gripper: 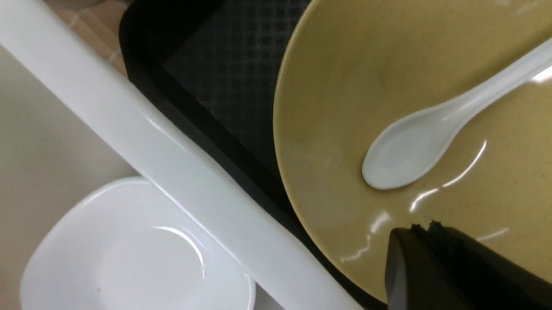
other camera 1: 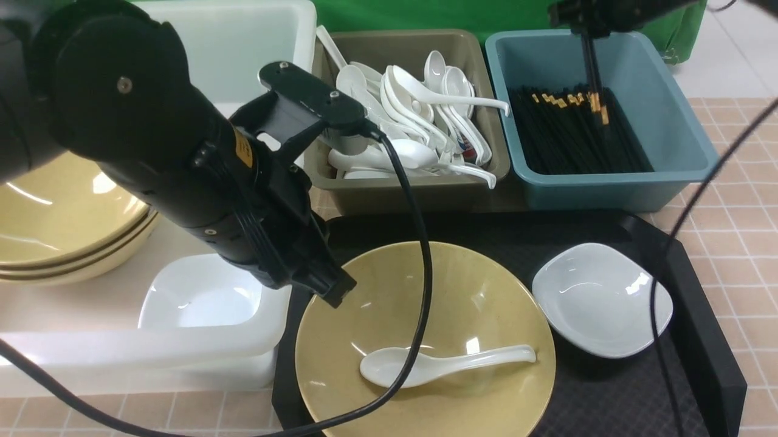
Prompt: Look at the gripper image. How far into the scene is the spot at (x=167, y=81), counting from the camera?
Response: approx. 28.1 cm

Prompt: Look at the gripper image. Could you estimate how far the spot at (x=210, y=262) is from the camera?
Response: approx. 24.6 cm

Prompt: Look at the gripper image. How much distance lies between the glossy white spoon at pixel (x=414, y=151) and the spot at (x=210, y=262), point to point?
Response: approx. 15.1 cm

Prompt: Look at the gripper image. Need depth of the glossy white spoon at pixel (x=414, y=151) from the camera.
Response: approx. 25.8 cm

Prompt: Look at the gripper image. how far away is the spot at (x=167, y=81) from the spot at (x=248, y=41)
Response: approx. 6.5 cm

